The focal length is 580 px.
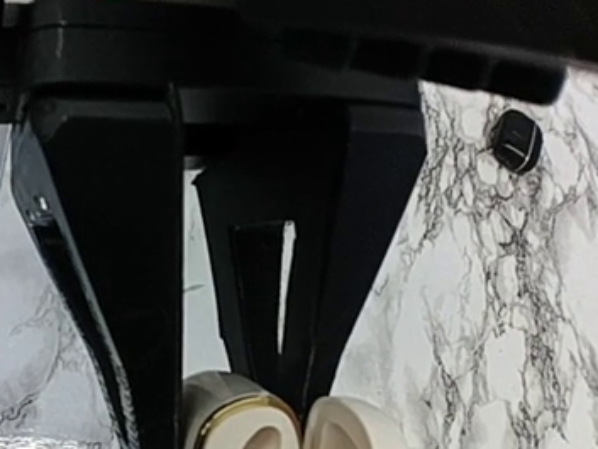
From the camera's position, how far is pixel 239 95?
3.50 inches

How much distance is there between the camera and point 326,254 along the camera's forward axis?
4.01 inches

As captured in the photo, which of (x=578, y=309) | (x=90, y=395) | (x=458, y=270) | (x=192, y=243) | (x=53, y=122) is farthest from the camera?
(x=578, y=309)

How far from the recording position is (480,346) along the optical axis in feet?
1.348

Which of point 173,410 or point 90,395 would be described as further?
point 90,395

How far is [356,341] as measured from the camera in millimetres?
379

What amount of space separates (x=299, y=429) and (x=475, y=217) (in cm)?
37.3

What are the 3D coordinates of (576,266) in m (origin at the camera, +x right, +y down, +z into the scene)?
(0.243, 0.034, 0.470)

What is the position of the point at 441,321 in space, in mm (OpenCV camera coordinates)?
(102, 68, 406)

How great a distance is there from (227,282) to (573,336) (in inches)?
15.90

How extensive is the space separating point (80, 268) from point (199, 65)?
0.035m

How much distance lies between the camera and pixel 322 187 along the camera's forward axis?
10.2cm

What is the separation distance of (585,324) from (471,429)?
0.151 meters

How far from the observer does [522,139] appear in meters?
0.466

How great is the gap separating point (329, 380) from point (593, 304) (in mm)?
439

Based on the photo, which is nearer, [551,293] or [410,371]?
[410,371]

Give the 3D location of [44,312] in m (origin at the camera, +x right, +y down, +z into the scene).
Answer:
(-0.149, 0.052, 0.318)

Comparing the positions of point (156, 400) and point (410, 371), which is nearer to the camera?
point (156, 400)

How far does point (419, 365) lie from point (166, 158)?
0.341 m

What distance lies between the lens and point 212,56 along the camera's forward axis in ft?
0.276

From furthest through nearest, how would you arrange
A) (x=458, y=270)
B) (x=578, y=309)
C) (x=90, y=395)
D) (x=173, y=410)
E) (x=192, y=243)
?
(x=578, y=309), (x=458, y=270), (x=192, y=243), (x=90, y=395), (x=173, y=410)

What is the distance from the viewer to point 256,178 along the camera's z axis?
0.403ft

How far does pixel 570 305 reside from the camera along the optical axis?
455 mm
